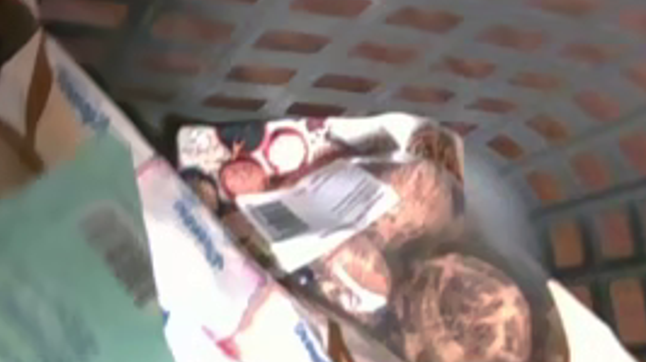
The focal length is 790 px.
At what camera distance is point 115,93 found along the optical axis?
268mm

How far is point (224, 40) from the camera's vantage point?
250 mm

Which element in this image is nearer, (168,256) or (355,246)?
(168,256)

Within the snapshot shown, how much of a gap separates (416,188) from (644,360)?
0.118 metres

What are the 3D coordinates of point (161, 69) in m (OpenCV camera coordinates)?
(-0.054, -0.037, 0.259)

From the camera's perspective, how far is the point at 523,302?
0.925ft

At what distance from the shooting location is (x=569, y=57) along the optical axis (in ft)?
1.009

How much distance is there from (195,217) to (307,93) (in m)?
0.085

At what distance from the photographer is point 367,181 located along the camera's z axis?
307 millimetres

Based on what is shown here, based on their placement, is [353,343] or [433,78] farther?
[433,78]

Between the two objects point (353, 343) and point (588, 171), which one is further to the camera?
point (588, 171)

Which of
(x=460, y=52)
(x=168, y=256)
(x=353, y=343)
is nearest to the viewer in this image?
(x=168, y=256)

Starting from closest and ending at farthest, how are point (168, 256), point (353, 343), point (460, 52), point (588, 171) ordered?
1. point (168, 256)
2. point (353, 343)
3. point (460, 52)
4. point (588, 171)

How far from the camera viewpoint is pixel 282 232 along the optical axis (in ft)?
0.958

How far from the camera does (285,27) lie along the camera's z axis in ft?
0.823

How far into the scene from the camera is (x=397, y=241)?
29.9 centimetres

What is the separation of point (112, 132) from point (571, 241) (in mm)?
228

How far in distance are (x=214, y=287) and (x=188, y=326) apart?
1.6cm

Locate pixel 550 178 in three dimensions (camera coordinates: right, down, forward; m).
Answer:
(0.096, -0.001, 0.373)

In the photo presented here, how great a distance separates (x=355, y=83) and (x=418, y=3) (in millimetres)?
53

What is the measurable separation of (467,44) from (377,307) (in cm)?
9.6

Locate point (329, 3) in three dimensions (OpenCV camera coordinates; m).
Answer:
(0.001, -0.053, 0.242)

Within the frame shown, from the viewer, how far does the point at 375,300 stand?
11.49 inches
